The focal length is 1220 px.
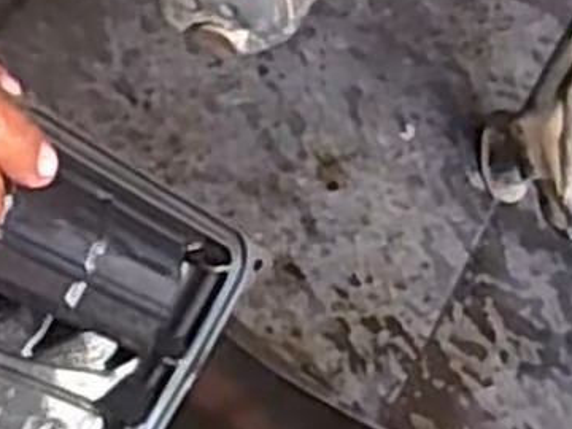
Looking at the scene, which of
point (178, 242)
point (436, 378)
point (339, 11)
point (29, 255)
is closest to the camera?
point (29, 255)

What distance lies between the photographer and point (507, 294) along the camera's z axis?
0.621 meters

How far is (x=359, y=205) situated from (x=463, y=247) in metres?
0.058

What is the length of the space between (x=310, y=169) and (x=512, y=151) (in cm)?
10.6

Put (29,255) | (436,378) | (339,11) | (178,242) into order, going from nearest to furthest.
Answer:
(29,255) < (178,242) < (436,378) < (339,11)

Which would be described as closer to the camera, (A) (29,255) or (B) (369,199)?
(A) (29,255)

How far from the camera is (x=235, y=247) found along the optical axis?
1.531 feet

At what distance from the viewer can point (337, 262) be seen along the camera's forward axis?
62.7 centimetres

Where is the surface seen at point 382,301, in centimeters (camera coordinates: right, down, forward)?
(4.9, 4.4, 61.8)

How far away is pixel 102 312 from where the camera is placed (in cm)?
43.3

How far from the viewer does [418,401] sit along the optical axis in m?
0.593

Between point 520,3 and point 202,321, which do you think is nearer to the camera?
point 202,321

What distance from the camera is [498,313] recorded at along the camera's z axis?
61.6cm

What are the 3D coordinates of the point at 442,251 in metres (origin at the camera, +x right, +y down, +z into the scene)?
(0.081, 0.019, 0.631)

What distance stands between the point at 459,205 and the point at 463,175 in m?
0.018

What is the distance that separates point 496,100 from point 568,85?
0.278 feet

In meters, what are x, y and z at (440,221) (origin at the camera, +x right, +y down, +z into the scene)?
(0.081, 0.004, 0.639)

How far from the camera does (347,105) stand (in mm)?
669

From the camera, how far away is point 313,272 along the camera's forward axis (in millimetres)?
624

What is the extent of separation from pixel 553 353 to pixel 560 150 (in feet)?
0.331

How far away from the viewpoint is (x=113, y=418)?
0.463 metres

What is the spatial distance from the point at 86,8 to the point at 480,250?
261 millimetres

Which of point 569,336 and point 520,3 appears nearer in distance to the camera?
point 569,336
